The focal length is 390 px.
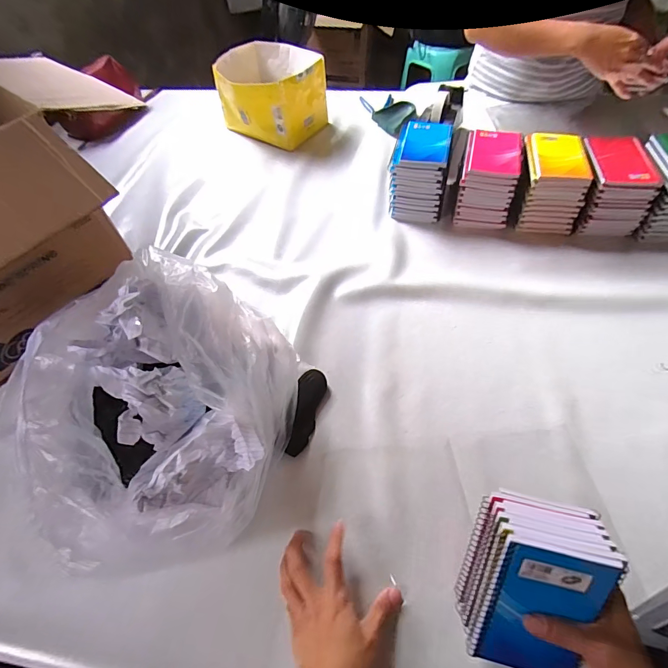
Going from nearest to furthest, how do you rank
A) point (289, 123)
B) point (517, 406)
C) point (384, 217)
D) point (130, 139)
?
point (517, 406) → point (384, 217) → point (289, 123) → point (130, 139)

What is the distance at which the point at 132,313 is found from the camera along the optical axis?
1.513 ft

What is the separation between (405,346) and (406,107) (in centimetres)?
64.2

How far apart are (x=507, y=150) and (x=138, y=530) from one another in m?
0.743

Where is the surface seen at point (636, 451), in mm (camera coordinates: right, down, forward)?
(373, 144, 486)

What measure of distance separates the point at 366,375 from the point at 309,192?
0.443 meters

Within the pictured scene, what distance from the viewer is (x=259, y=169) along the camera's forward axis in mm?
873

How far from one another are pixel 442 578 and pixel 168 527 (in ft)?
0.951

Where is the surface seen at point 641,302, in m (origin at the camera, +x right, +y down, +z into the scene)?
(0.483, -0.050, 0.618)

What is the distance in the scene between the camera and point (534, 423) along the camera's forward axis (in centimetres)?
51.4

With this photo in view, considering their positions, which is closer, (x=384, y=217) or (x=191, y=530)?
(x=191, y=530)

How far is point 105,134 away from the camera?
978mm

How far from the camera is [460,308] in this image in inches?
24.82

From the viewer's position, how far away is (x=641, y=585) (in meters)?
0.404

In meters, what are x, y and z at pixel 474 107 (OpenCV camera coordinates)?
(0.340, -0.547, 0.950)

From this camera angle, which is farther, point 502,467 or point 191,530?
point 502,467

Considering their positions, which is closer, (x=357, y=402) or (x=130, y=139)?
(x=357, y=402)

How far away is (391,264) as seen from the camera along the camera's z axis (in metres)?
0.678

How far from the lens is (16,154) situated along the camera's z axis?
43.2cm

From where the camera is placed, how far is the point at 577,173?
0.635 meters

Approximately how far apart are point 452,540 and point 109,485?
1.221 ft

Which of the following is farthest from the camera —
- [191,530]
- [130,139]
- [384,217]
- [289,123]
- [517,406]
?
[130,139]

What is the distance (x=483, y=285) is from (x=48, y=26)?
1.302 m
